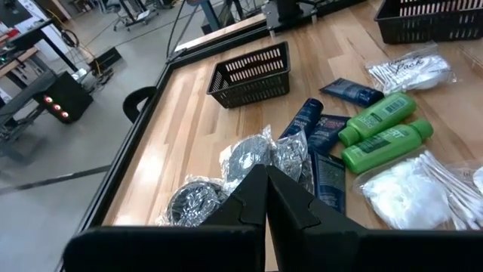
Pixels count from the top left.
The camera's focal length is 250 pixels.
Query: A puck slides from the dark blue tube near (355, 93) horizontally toward the right border of the image. Will it go over the image's central vertical line?
Result: no
Query: To centre the dark blue tube near (355, 93) by trimming the frame, which side should I trim, right or left?
Result: left
